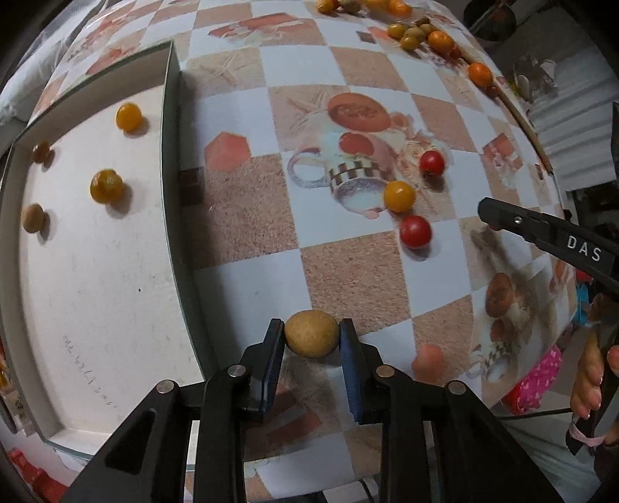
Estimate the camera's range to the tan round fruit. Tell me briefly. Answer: About 10.4 centimetres from the camera.
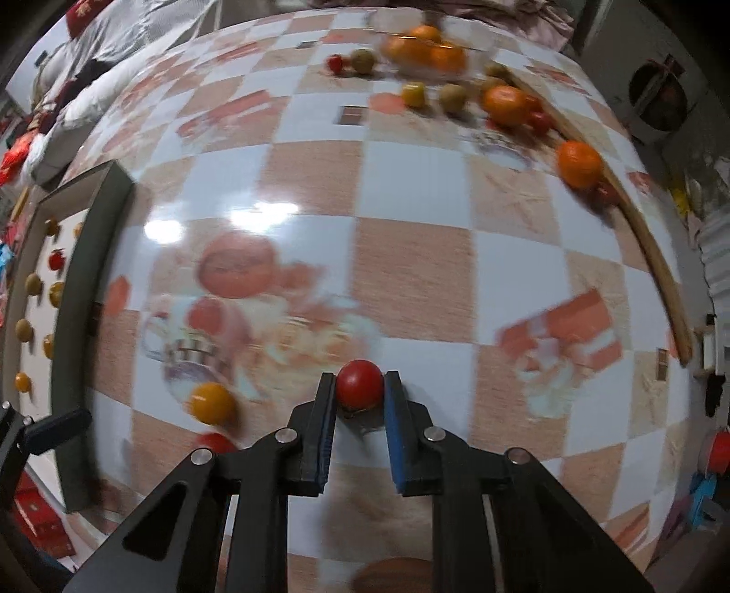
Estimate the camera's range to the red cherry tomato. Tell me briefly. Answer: About 11.2 centimetres from the camera.
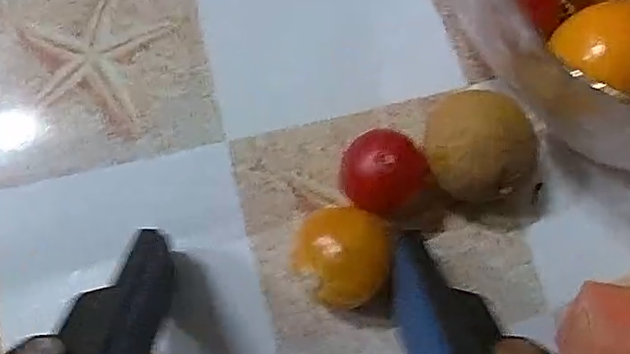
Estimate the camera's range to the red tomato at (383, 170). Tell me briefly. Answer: About 11.9 centimetres from the camera.
